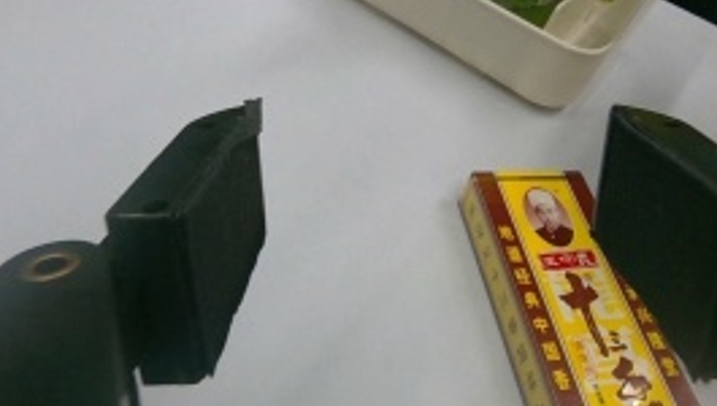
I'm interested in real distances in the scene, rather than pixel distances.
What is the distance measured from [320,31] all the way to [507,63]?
113mm

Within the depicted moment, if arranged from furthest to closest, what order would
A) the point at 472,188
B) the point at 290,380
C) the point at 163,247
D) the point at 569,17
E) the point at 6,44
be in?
the point at 569,17 → the point at 6,44 → the point at 472,188 → the point at 290,380 → the point at 163,247

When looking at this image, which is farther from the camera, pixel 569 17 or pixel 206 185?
pixel 569 17

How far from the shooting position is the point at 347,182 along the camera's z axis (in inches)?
11.10

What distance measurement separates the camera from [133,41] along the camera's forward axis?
31.7 centimetres

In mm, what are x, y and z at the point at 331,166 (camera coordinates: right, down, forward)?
(-13, -18, 287)

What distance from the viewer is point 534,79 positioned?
32.5 cm

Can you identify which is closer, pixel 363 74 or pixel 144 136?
pixel 144 136

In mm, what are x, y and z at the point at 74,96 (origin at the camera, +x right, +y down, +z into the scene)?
(-135, -51, 285)

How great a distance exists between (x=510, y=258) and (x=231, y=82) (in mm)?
170

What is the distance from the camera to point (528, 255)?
24.3 centimetres

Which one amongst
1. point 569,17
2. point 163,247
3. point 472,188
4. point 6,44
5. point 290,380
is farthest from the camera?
point 569,17

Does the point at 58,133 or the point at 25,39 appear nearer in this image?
the point at 58,133

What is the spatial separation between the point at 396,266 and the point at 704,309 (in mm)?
178

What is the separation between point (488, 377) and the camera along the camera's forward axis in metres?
0.230

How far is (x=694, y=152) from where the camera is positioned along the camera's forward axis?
0.087 m

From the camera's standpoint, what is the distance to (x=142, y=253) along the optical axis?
0.253 feet

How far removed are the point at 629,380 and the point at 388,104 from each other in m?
0.183

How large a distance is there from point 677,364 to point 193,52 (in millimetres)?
275

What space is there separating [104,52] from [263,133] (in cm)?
9.7

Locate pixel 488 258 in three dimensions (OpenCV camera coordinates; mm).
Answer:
(56, 24, 253)

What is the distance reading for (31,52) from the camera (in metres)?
0.299

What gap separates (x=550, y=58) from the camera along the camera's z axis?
309 millimetres
